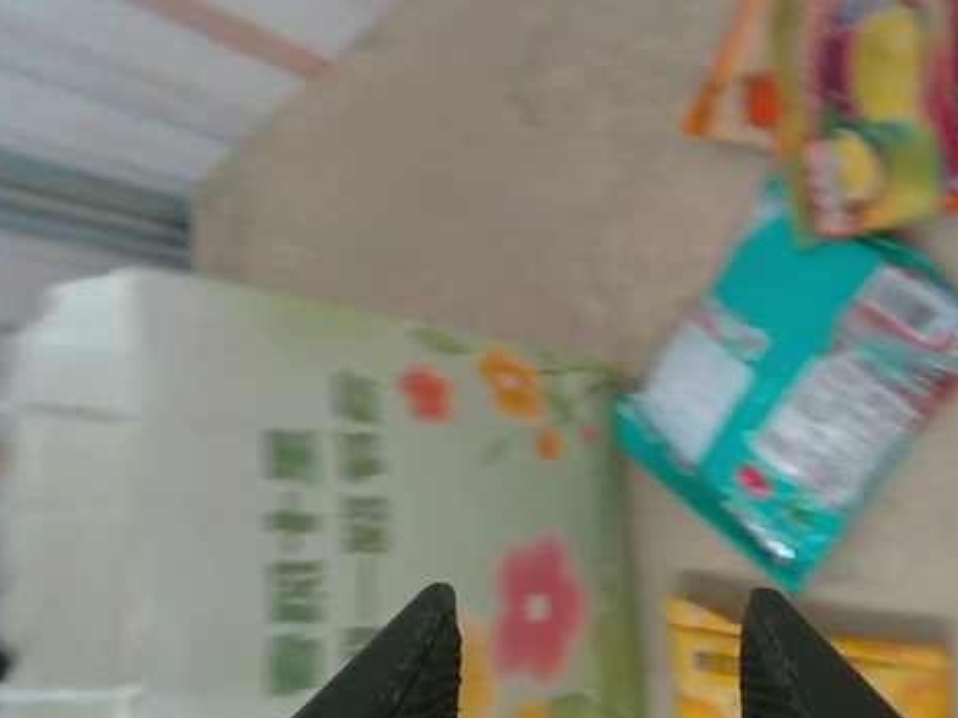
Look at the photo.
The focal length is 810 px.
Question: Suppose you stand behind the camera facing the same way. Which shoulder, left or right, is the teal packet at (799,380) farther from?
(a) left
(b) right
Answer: a

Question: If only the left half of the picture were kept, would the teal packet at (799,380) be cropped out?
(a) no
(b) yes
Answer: b

